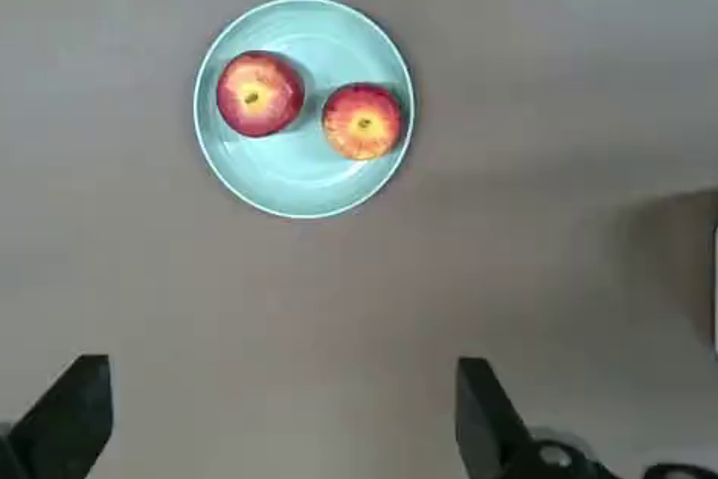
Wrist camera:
To point the jaws dead-on at the red apple at pixel (259, 90), how much should they move horizontally and vertically in the end effector's frame?
left: 46 mm / up: 77 mm
Along the line the hand is pointing, how far ahead of the fingertips does the plate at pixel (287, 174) lie?
410 mm
Tool tip moves 440 mm along its heading. Still short of the red apple at pixel (259, 90) afterwards? Reply YES or NO.
NO
